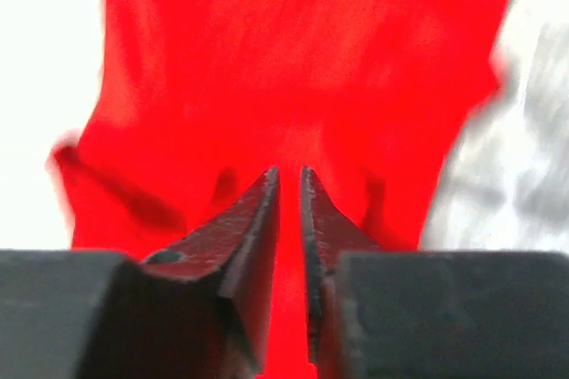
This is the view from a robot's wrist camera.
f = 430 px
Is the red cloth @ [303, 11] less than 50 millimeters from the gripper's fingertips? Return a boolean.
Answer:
false
